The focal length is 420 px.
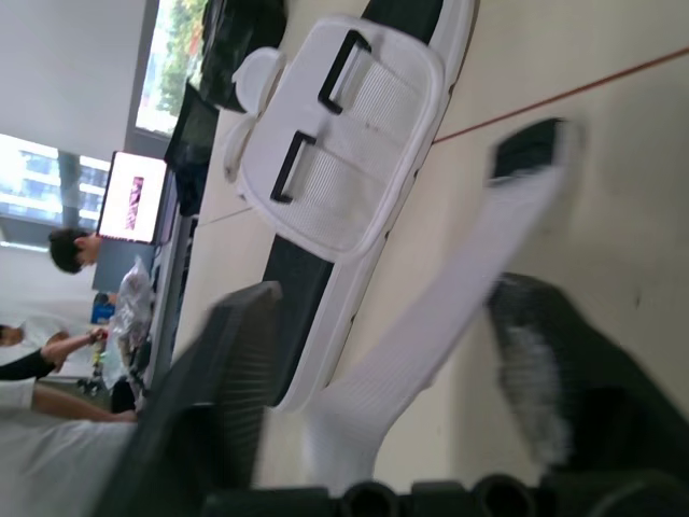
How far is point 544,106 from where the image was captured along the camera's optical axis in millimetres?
162

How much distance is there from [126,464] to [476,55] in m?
0.222

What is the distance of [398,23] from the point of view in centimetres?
23.9

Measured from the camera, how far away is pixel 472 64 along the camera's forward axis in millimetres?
211

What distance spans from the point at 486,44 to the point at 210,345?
20.2 centimetres

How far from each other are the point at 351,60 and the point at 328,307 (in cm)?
13.2

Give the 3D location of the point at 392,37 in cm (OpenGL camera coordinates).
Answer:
(2.3, 11.2, -20.9)

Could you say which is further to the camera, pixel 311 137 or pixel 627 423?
pixel 311 137

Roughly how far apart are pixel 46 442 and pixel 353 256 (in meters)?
1.094

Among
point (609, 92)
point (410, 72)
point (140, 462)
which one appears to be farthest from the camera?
point (410, 72)

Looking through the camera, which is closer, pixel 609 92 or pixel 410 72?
pixel 609 92

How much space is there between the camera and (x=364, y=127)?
0.713 ft

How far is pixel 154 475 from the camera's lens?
6.1 centimetres

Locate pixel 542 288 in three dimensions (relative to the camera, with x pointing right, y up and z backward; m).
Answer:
(0.041, -0.005, -0.087)

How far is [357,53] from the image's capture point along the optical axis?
20.6 centimetres

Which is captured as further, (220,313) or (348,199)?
(348,199)

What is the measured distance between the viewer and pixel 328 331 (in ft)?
0.809

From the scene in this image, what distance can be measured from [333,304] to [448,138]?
0.361 ft

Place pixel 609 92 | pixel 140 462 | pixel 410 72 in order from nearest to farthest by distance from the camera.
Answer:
pixel 140 462
pixel 609 92
pixel 410 72

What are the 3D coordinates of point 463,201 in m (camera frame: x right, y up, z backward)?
(0.054, 0.028, -0.194)

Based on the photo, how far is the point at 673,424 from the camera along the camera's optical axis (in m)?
0.063

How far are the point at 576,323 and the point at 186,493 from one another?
0.239ft

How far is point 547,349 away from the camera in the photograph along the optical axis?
2.92 inches
